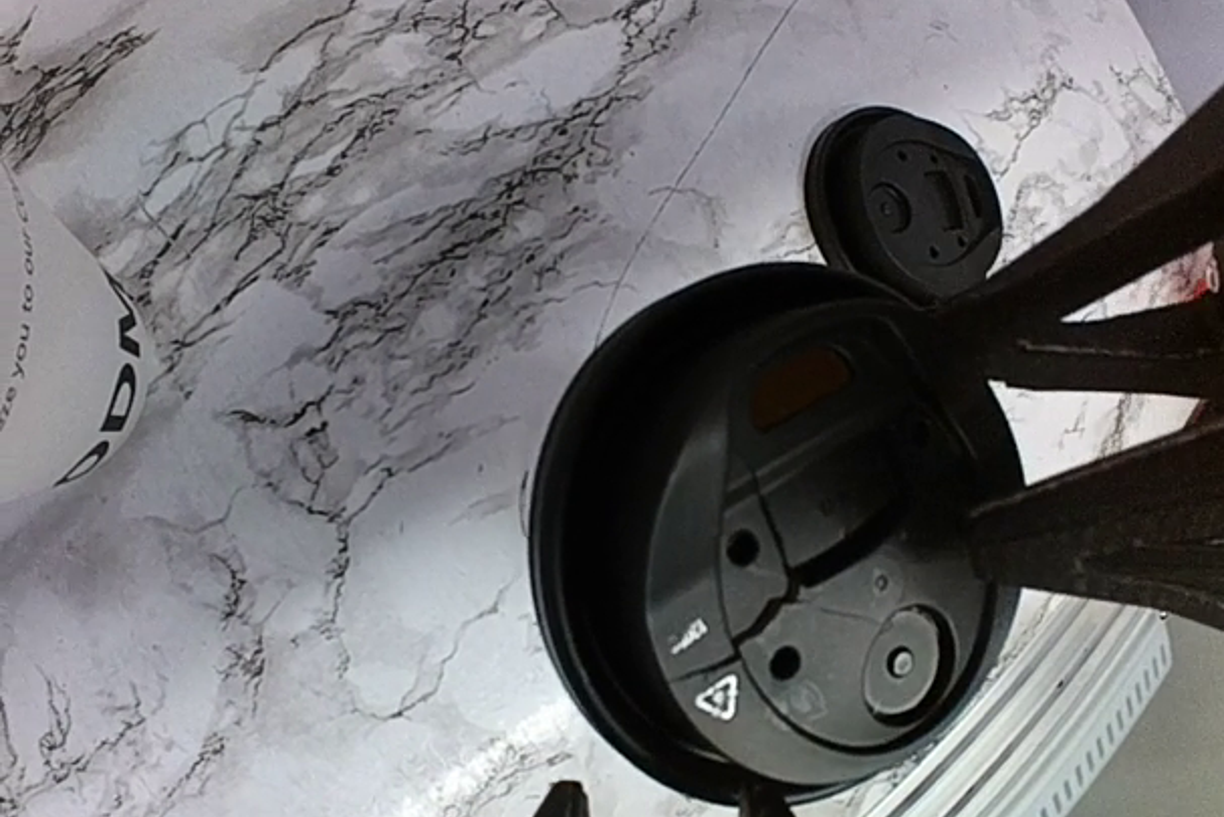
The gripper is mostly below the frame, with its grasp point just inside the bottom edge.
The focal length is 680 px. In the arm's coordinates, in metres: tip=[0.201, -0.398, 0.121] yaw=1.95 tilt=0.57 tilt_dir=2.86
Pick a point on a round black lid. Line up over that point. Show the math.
Round black lid: pixel (777, 563)
Where the gripper would land: (529, 636)
Error right in the picture ≈ 0.013 m
Error up in the picture ≈ 0.039 m
Picture right, in the arm's axes = (cos(yaw), sin(yaw)) = (cos(1.95), sin(1.95)) = (-0.370, 0.929)
Picture up, in the arm's axes = (-sin(yaw), cos(yaw)) = (-0.929, -0.370)
Move = error right × picture right + error up × picture up = 0.013 × (-0.370, 0.929) + 0.039 × (-0.929, -0.370) = (-0.041, -0.002) m
Goal = tip + move = (0.201, -0.398) + (-0.041, -0.002) = (0.160, -0.400) m
Length of the move = √((-0.041)² + (-0.002)²) = 0.041 m
Lined up already (within 0.02 m)? 0.041 ≥ 0.02, so no
